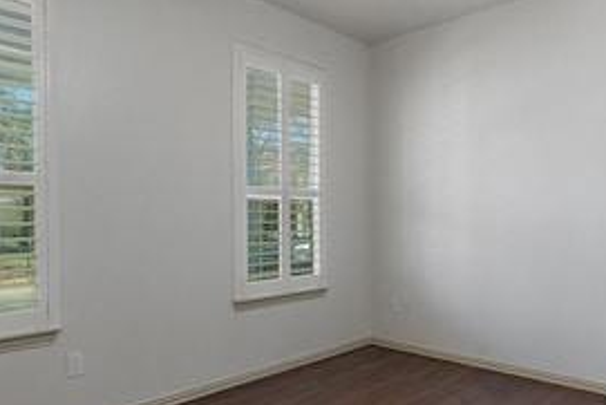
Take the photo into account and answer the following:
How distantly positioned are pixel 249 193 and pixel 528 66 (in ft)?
7.33

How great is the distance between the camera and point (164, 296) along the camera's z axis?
10.6 ft

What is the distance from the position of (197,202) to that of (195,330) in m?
0.84

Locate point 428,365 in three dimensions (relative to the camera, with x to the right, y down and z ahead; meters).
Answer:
(1.01, 1.31, 4.01)

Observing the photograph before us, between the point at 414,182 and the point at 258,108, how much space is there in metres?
1.52

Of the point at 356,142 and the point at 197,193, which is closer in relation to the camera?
the point at 197,193

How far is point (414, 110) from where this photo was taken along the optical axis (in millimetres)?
4473

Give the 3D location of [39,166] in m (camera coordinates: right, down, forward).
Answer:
(-1.35, -0.17, 2.72)

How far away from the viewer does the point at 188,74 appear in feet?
11.2

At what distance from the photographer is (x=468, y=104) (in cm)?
411

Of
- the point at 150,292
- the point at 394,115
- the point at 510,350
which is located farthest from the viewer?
the point at 394,115

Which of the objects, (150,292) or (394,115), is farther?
(394,115)

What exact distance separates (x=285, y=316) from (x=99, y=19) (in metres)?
2.37

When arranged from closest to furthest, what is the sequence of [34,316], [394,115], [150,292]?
[34,316], [150,292], [394,115]

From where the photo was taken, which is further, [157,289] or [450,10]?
[450,10]

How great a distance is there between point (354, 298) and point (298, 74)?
1990mm

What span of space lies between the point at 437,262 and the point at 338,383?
134cm

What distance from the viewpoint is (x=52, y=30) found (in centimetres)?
280

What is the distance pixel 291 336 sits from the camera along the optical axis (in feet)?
13.2

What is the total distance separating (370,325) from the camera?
15.5 feet

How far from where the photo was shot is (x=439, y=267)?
4245mm

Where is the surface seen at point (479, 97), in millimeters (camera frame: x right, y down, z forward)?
(1394, -807, 4035)

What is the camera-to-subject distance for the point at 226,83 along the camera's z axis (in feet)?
11.9
